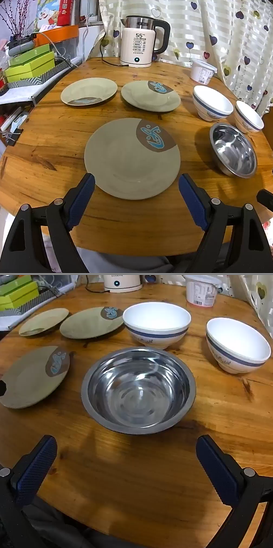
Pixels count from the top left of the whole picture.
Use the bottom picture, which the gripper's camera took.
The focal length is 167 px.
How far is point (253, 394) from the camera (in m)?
0.202
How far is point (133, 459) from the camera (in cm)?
16.6
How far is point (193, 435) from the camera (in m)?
0.176
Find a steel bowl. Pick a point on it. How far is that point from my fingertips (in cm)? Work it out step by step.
Where the fingertips would meet: at (126, 433), depth ≈ 12.9 cm
Steel bowl: at (138, 390), depth ≈ 22.0 cm
Ahead = object depth - fingertip depth = 22.0 - 12.9 = 9.1 cm
Right of the fingertips ≈ 1.7 cm
Down from the fingertips ≈ -3.2 cm
Total distance = sqrt(ahead^2 + right^2 + down^2) = sqrt(9.1^2 + 1.7^2 + (-3.2)^2) = 9.8 cm
